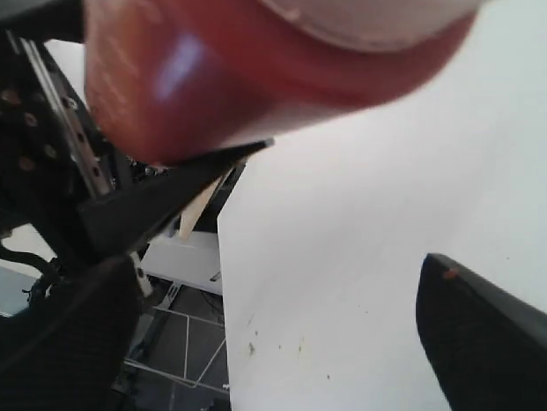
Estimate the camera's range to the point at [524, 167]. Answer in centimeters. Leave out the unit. 28.6
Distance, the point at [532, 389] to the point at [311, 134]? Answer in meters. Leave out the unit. 0.608
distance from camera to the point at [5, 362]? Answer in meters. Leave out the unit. 0.067
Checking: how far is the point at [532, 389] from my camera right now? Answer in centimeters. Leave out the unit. 7.3
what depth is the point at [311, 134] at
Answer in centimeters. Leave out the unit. 66.5
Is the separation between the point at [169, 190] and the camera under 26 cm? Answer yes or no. yes
